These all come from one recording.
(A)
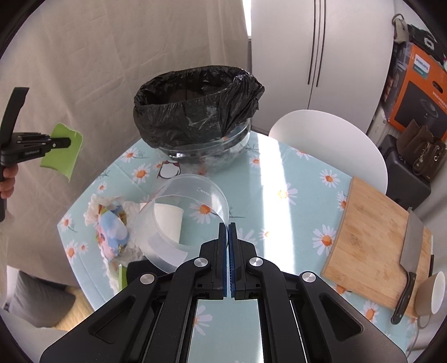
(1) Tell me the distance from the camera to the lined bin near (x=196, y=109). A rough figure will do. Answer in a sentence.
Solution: It's roughly 231 millimeters from the lens.
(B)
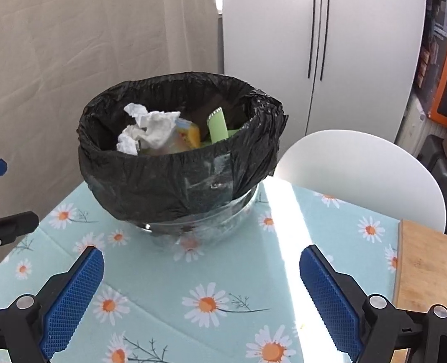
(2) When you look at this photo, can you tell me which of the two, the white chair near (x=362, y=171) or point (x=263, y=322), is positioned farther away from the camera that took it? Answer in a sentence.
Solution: The white chair near (x=362, y=171) is the more distant one.
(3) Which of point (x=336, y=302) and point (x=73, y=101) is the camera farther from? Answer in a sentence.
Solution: Point (x=73, y=101) is the more distant one.
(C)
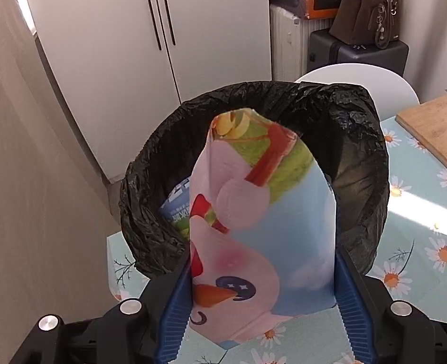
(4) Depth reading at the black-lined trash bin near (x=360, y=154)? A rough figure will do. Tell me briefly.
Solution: Maybe 277 millimeters.
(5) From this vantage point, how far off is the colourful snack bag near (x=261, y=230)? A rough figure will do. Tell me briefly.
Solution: 83 millimeters or so.
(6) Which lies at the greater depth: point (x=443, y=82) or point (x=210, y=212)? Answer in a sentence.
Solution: Point (x=443, y=82) is more distant.
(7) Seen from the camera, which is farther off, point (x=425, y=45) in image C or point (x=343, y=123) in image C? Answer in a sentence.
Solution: Point (x=425, y=45) in image C is deeper.
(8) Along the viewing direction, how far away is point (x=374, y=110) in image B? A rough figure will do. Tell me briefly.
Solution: Estimated at 1095 millimeters.
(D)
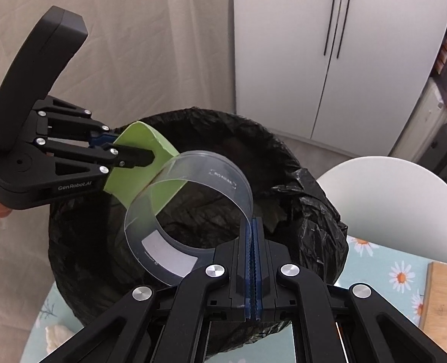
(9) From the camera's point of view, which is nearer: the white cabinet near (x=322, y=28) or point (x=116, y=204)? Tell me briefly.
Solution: Going with point (x=116, y=204).
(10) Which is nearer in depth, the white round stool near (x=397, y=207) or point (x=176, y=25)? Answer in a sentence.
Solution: That's the white round stool near (x=397, y=207).
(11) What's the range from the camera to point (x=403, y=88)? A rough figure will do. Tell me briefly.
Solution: 800 millimeters, roughly.
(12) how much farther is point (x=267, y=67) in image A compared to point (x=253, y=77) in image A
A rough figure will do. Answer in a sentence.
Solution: That's about 813 millimeters.
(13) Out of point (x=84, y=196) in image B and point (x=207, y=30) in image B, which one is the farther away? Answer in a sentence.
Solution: My answer is point (x=207, y=30) in image B.
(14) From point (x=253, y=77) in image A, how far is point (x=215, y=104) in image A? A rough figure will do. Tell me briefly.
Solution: About 81 millimeters, straight-line.
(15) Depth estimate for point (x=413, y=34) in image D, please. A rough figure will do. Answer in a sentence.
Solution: It's roughly 585 millimeters from the lens.
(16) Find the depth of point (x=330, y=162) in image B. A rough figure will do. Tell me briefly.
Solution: 489 millimeters.
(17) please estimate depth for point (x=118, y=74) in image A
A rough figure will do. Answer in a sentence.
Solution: Point (x=118, y=74) in image A sits about 465 millimeters away.
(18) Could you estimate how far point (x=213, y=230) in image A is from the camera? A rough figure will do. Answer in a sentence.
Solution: I'd estimate 304 millimeters.
